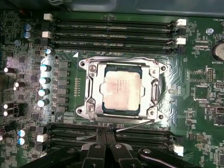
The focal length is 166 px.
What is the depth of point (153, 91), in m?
0.188
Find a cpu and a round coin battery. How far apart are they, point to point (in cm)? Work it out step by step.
Cpu: pixel (121, 89), depth ≈ 18.8 cm
Round coin battery: pixel (221, 50), depth ≈ 18.7 cm
Gap in the image plane ≈ 12.3 cm
Depth gap = 18.8 − 18.7 = 0.1 cm
Distance = √(gap in the image plane² + depth gap²) = √(12.3² + 0.1²) = 12.3 cm
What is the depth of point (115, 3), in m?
0.180
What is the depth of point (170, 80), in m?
0.194
